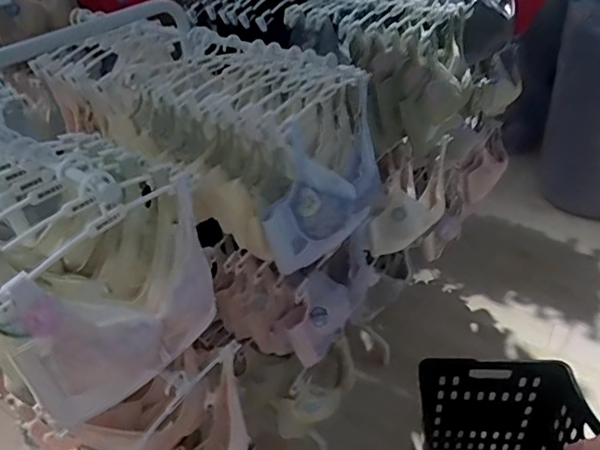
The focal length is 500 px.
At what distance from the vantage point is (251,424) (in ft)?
4.720

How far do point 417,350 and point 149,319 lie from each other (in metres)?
1.376

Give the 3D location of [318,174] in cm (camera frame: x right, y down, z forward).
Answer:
(3.0, -7.9, 78.4)

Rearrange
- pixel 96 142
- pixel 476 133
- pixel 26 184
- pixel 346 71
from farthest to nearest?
pixel 476 133, pixel 346 71, pixel 96 142, pixel 26 184

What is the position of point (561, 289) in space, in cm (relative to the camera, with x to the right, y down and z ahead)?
(106.1, 26.2, 199.1)

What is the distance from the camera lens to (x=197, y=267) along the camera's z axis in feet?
2.137

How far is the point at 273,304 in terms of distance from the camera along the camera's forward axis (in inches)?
39.61

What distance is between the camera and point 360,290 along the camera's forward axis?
1.039 meters

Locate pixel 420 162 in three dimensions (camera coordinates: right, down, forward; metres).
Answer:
(0.388, -0.201, 1.588)

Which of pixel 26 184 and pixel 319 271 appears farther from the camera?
pixel 319 271

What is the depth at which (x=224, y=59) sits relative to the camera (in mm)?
896

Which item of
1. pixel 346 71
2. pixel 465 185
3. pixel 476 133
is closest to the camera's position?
pixel 346 71

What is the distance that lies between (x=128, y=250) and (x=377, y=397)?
3.744 feet

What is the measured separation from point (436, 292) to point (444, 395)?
0.692 metres

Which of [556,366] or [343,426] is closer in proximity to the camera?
[556,366]

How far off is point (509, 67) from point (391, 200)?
2.595ft

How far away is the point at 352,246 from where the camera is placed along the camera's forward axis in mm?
1001

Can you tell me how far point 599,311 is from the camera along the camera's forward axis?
1.890 meters

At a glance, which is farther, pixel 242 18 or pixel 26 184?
pixel 242 18

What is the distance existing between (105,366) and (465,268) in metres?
1.815

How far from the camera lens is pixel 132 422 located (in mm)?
866

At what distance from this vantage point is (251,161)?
2.635 feet

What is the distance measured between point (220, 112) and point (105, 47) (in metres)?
0.428
